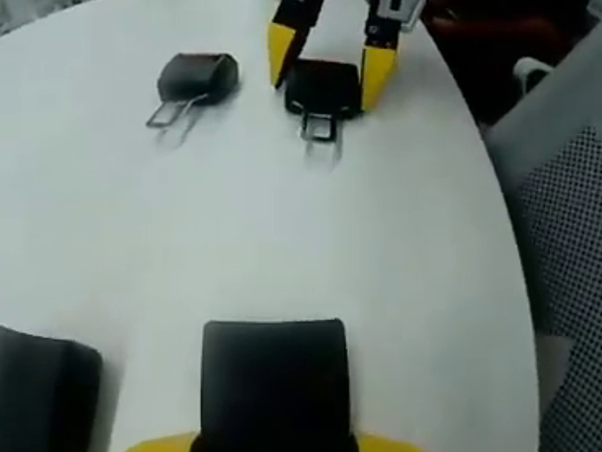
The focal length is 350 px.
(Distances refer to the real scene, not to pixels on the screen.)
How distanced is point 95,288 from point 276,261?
9.2 cm

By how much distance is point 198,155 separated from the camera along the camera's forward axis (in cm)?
20.3

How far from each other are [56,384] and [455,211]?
0.714 ft

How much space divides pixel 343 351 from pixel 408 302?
0.062 meters

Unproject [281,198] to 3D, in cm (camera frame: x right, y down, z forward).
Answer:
(-1.0, -1.5, 18.6)

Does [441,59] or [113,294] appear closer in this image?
[113,294]

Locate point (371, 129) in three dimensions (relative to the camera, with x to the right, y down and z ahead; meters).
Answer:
(0.048, -0.066, 0.227)

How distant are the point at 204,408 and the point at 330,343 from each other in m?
0.045

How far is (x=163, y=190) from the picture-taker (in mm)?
186

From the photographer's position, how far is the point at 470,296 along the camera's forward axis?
15.9 cm

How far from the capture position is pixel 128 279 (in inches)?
5.99

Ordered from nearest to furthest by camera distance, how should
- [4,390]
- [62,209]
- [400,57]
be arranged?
[4,390]
[62,209]
[400,57]

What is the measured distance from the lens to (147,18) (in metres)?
0.361

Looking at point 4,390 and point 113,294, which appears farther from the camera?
point 113,294

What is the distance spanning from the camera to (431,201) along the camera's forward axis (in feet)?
0.635

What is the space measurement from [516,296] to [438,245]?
0.054 metres

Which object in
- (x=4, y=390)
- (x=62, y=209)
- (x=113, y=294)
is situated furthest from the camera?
(x=62, y=209)

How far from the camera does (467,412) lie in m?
0.125

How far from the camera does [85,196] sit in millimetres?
182

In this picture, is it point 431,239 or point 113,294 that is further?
point 431,239

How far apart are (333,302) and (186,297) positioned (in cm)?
6.7

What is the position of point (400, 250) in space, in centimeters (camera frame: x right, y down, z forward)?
(5.1, 1.2, 17.2)

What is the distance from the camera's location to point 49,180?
0.625 ft
